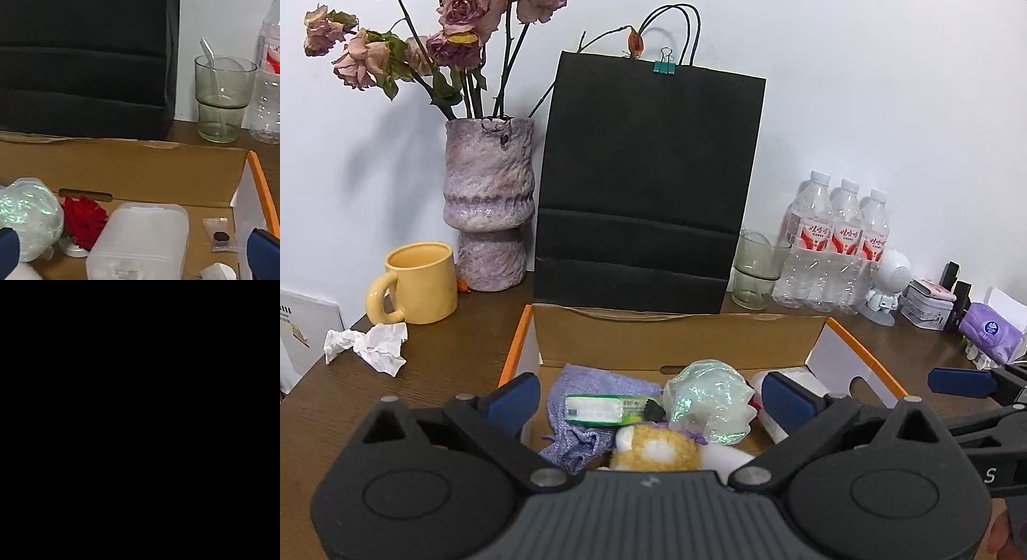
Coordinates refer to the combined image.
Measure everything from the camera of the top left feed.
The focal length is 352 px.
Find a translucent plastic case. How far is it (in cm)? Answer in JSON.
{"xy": [141, 252], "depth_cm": 23.3}
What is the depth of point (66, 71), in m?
0.443
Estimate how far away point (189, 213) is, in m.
0.346
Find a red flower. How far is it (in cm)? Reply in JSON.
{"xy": [84, 221], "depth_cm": 27.2}
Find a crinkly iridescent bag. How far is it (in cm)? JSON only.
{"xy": [21, 217], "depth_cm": 23.2}
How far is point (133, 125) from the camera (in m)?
0.451
